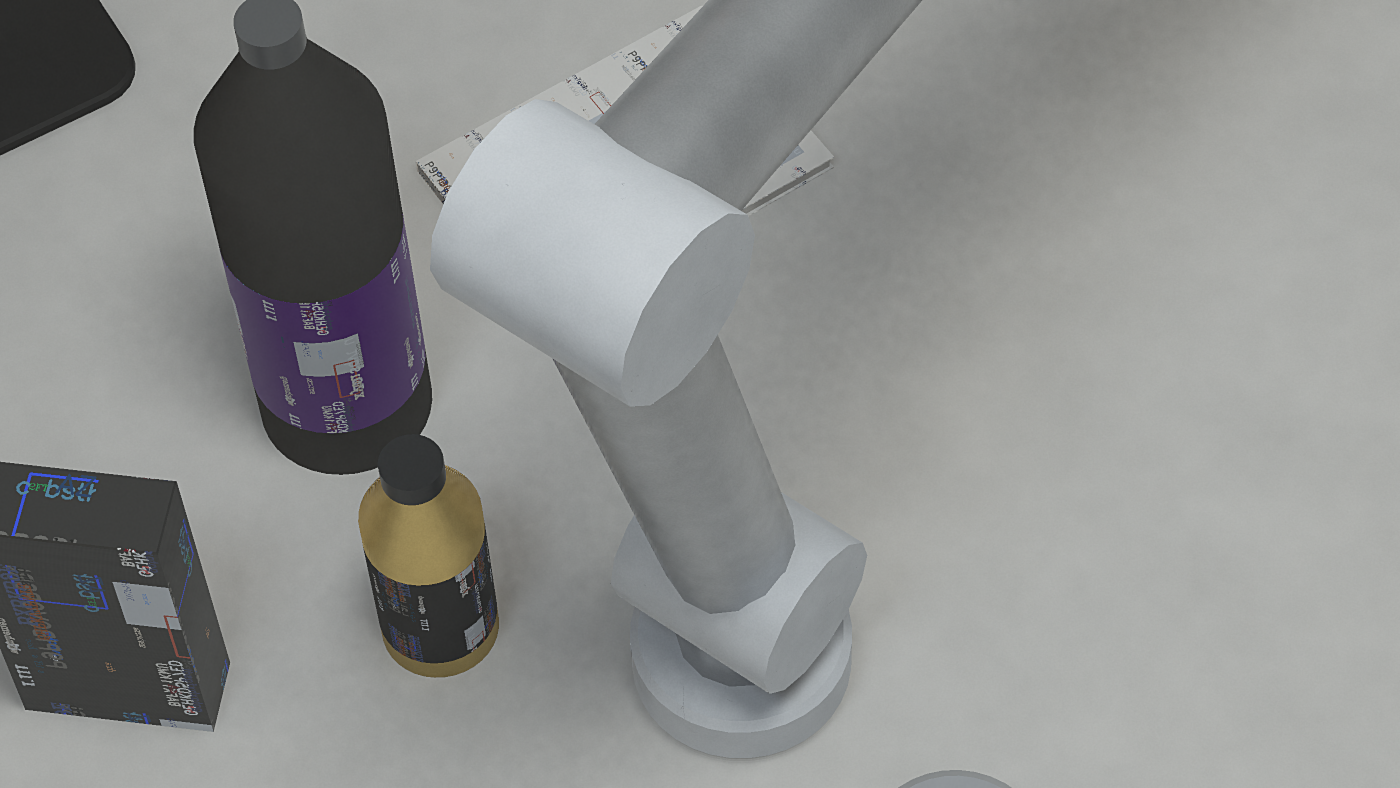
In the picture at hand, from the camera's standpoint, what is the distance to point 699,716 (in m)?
1.621

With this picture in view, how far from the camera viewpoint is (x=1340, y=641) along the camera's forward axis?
1.672 metres

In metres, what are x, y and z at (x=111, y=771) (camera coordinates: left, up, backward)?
(0.282, -0.181, -1.650)

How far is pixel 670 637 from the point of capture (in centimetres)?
164.2

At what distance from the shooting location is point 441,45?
188.1 centimetres

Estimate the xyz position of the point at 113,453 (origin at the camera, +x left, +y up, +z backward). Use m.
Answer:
(0.297, -0.030, -1.746)

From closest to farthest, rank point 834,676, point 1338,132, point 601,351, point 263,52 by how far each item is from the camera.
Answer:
point 601,351, point 263,52, point 834,676, point 1338,132

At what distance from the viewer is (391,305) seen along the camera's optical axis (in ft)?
5.385

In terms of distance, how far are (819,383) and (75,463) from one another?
38.0 centimetres

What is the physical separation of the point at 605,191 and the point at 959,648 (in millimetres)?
515

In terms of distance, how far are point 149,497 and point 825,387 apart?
1.270 ft

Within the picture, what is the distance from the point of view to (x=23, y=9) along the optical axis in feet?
6.196

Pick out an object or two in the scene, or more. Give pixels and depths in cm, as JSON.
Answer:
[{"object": "box", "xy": [106, 599], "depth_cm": 155.7}]

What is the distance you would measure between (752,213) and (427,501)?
0.329 meters

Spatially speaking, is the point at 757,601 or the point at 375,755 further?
the point at 375,755

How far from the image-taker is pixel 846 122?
1847mm

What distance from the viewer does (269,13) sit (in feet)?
4.917

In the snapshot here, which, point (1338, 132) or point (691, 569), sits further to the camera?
point (1338, 132)
